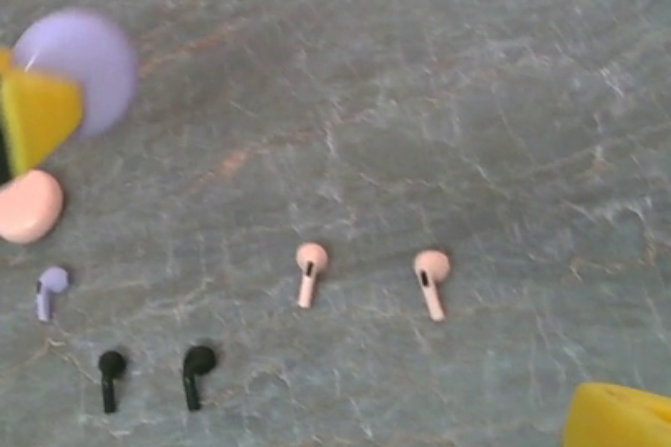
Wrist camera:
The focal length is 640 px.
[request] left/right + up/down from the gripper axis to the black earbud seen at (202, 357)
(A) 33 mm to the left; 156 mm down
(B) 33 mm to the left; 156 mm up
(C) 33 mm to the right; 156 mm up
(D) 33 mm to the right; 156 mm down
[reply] A
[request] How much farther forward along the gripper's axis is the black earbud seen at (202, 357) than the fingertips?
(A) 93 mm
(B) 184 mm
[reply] B
